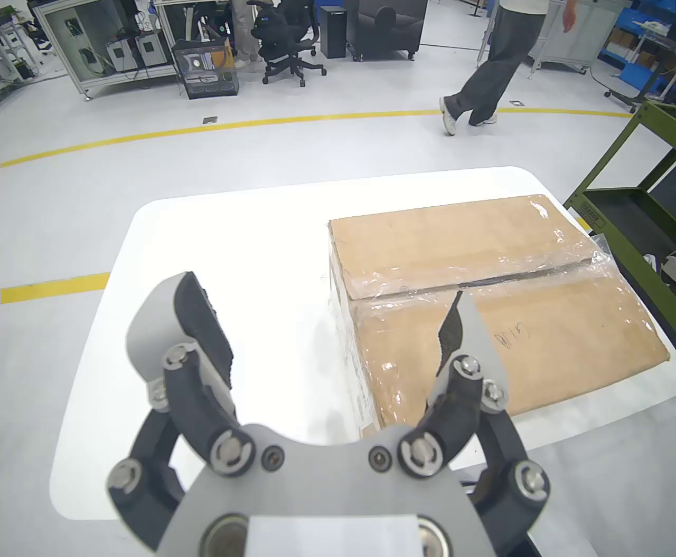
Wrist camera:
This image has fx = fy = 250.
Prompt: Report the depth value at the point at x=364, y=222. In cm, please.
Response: 27.4 centimeters

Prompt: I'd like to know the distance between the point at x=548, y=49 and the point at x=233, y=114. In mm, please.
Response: 4080 millimeters

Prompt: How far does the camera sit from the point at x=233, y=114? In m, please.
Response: 2.149 meters

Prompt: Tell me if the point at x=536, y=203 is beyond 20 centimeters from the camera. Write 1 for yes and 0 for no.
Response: 1

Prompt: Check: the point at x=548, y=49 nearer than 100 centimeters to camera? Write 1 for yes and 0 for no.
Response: 0

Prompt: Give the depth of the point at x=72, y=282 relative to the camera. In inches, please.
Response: 46.5 inches

